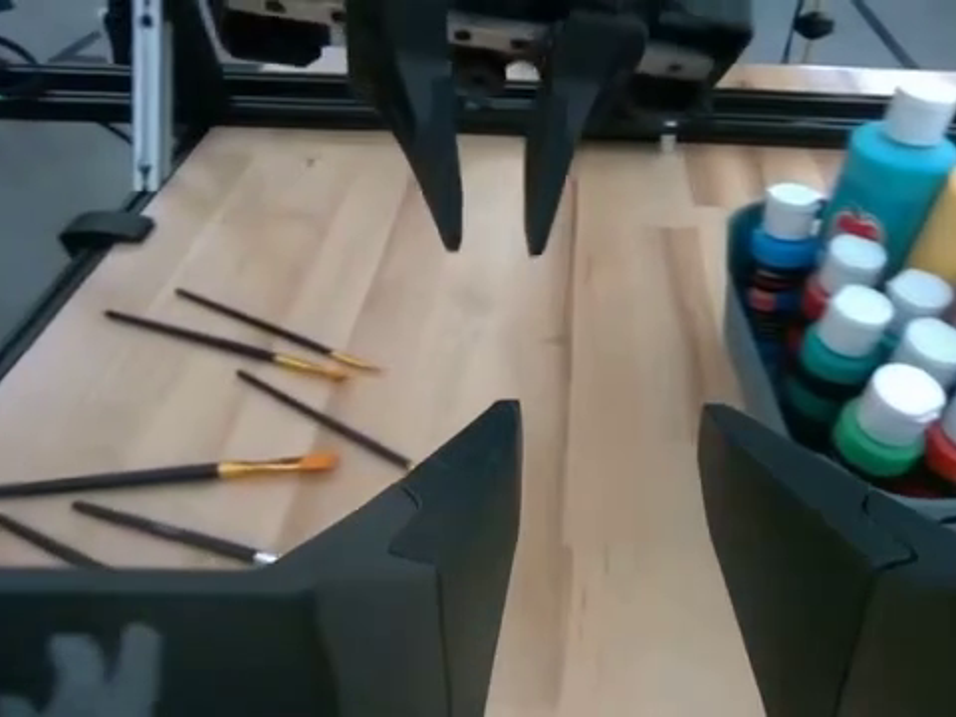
The scene depth at the tall blue bottle at 905,156 is thirty centimetres.
In its own frame, the gripper should go toward the tall blue bottle at 905,156 by fifteen centimetres to the right and four centimetres up.
Distance from the fingertips to the thin dark-handled paintbrush at 178,331: thirty-nine centimetres.
